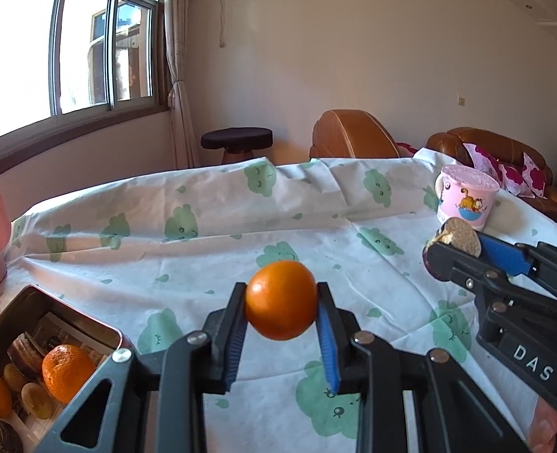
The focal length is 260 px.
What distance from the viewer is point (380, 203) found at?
13.90 inches

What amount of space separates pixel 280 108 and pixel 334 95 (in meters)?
0.522

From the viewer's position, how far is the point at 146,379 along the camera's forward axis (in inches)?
2.46

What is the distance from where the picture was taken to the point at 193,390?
0.055 m

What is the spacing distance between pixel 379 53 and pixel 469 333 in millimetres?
2525

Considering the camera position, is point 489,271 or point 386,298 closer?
point 489,271

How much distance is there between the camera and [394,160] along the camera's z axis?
0.410 m

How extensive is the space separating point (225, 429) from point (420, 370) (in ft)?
0.401

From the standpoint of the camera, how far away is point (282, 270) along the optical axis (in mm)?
109

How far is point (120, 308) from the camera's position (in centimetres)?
19.4

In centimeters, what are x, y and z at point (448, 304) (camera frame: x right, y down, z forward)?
(15.9, 7.3, 19.0)

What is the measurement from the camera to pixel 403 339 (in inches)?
6.76

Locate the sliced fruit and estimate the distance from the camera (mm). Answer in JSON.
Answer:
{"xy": [458, 237], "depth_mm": 127}

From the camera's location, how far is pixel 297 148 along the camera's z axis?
2375 millimetres

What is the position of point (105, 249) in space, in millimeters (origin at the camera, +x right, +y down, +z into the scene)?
(-209, 28, 253)

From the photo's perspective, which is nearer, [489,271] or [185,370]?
[185,370]

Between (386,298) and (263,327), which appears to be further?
(386,298)

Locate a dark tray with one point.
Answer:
(60, 303)

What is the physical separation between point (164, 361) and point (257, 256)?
0.208 m
